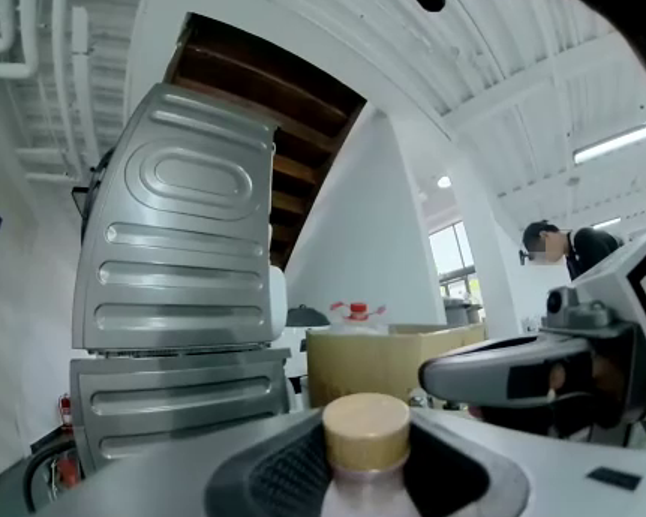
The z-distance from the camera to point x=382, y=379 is 536 millimetres.
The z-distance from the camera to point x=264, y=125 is 807 millimetres.
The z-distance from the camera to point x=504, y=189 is 2594 millimetres.
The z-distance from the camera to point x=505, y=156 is 2047 millimetres.
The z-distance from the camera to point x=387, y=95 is 1349 millimetres.
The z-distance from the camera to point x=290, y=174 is 1673 millimetres.
